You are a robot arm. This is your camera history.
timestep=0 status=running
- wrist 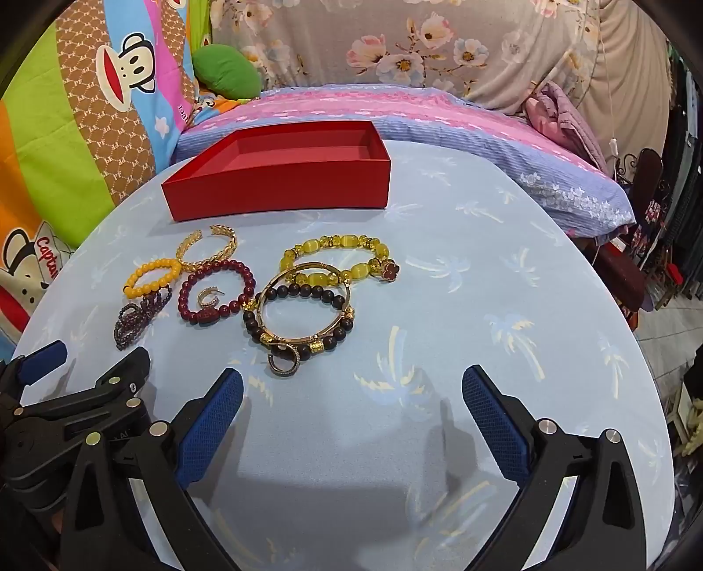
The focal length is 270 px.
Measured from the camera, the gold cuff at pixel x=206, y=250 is 21.8 centimeters away.
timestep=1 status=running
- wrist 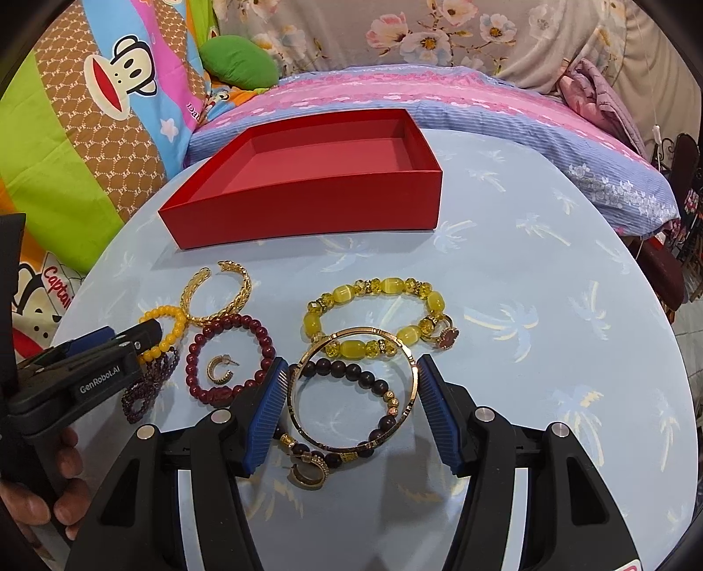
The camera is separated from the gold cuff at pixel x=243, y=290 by 17.9 centimeters.
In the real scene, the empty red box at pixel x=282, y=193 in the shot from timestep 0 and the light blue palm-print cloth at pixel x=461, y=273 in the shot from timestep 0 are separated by 17.8 centimeters, point to point.
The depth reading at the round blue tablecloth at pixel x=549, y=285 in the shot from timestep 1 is 15.8 centimeters.
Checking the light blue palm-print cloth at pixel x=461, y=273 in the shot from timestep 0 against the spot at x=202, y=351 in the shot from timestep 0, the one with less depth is the spot at x=202, y=351 in the shot from timestep 0.
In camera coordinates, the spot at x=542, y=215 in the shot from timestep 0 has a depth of 28.1 centimeters.
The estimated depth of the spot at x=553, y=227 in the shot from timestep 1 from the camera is 19.8 centimeters.
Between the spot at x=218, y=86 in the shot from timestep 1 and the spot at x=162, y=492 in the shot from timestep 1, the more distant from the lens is the spot at x=218, y=86 in the shot from timestep 1.
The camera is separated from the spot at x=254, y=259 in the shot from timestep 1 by 20.5 centimeters.
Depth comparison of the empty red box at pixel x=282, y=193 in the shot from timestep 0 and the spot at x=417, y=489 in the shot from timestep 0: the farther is the empty red box at pixel x=282, y=193 in the shot from timestep 0.
